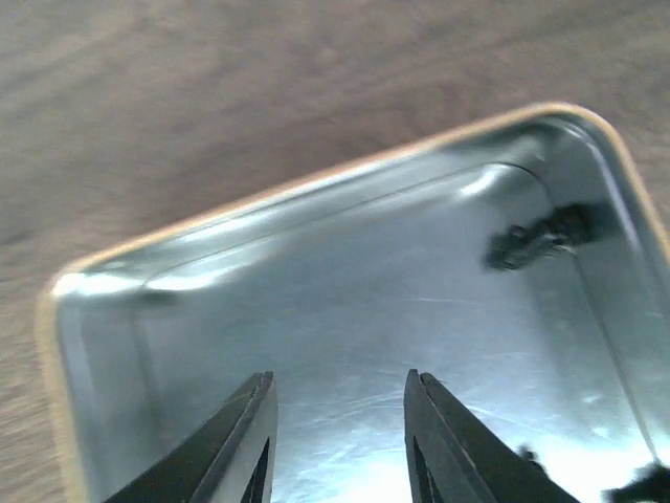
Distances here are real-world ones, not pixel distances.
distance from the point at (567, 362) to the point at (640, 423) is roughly 33 mm
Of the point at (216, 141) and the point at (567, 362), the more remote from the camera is the point at (216, 141).
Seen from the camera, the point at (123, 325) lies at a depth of 182 mm.
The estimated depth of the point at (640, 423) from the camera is 153 mm.
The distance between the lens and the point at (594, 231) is 153 mm.
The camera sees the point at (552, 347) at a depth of 161 mm.
